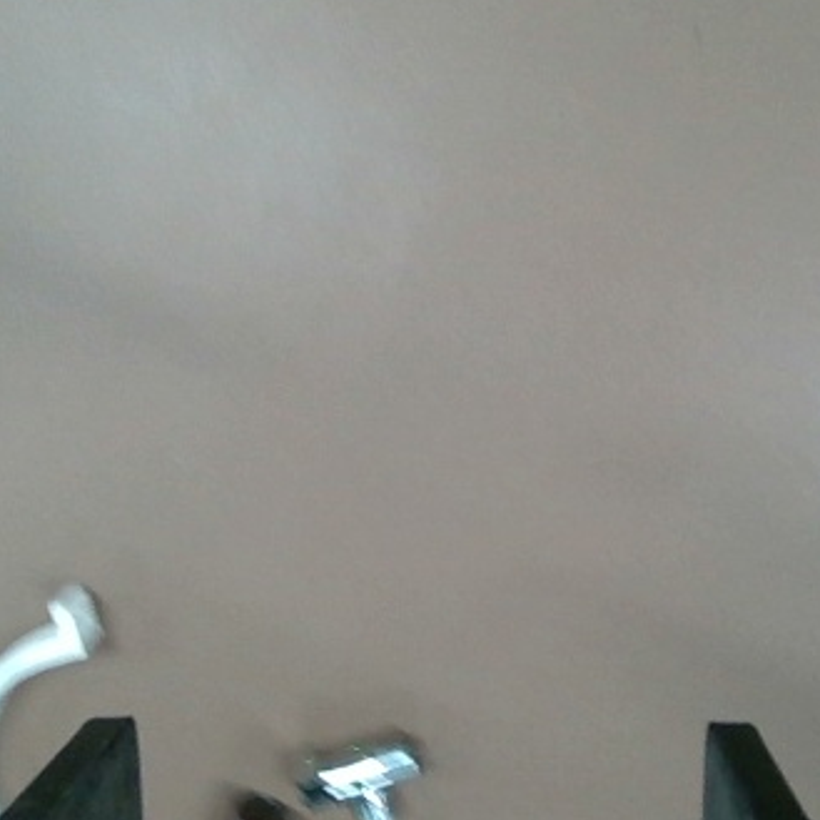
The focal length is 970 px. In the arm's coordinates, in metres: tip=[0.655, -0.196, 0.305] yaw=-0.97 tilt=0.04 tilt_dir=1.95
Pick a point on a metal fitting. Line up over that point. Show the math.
Metal fitting: pixel (355, 776)
Where the gripper would land: (487, 490)
Offset right in the image ≈ -0.067 m
Offset up in the image ≈ -0.138 m
Image right, in the arm's axes = (cos(yaw), sin(yaw)) = (cos(-0.97), sin(-0.97)) = (0.565, -0.825)
Image up, in the arm's axes = (-sin(yaw), cos(yaw)) = (0.825, 0.565)
Move = offset right × image right + offset up × image up = -0.067 × (0.565, -0.825) + (-0.138) × (0.825, 0.565) = (-0.152, -0.023) m
Goal = tip + move = (0.655, -0.196) + (-0.152, -0.023) = (0.503, -0.219) m
Length of the move = √((-0.152)² + (-0.023)²) = 0.154 m
Lined up before moving (within 0.02 m)? 0.154 ≥ 0.02, so no
